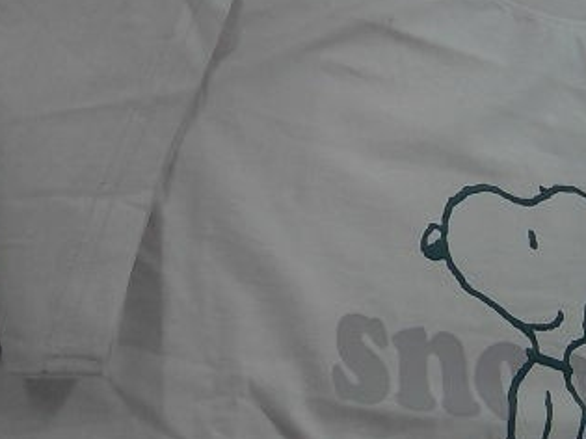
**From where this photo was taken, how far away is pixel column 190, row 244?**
Around 322 mm.

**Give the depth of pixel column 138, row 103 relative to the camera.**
Roughly 325 mm from the viewpoint.

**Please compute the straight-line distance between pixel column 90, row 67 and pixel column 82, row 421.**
Around 128 mm.

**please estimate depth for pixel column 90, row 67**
Roughly 319 mm from the viewpoint.

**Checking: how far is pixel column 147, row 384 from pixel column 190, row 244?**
roughly 54 mm

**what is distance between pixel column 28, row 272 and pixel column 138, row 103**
Roughly 83 mm in a straight line.

